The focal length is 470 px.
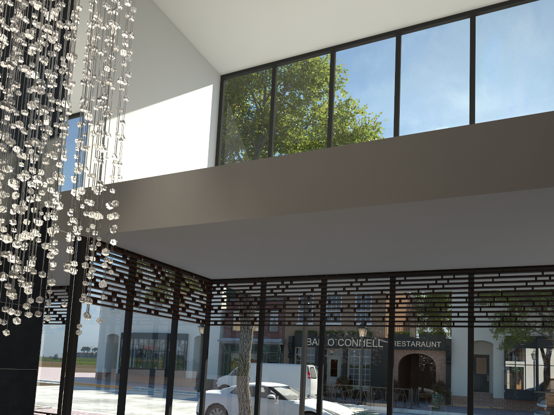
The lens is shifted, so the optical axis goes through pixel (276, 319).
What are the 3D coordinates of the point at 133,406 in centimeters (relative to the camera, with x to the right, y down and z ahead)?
(-164, 100, 534)

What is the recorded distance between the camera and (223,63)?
266 inches

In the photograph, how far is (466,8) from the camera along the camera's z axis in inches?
217

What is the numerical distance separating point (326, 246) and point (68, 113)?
248 cm

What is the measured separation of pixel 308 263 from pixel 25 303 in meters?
3.21

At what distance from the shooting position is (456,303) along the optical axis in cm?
522

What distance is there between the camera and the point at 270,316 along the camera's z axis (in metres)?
6.14

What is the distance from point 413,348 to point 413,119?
9.21 ft

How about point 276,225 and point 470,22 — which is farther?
point 470,22

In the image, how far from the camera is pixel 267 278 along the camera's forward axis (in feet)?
20.6

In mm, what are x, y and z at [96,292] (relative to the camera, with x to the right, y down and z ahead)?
(-1818, -276, 4700)

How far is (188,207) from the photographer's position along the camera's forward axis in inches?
161

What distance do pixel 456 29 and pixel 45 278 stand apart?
546cm

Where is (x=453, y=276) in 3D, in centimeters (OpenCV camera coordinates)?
(200, -48, 530)

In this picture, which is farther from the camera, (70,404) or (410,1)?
(410,1)

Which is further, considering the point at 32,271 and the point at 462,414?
the point at 462,414

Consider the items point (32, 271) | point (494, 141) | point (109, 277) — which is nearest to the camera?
point (32, 271)

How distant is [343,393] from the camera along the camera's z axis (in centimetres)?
569

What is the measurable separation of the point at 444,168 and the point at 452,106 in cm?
293

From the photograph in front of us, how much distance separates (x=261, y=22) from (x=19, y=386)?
16.9 feet

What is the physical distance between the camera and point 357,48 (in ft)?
20.1

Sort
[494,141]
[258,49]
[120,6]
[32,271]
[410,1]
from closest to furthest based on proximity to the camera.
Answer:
[32,271]
[494,141]
[120,6]
[410,1]
[258,49]

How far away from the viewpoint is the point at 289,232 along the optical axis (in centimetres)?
413
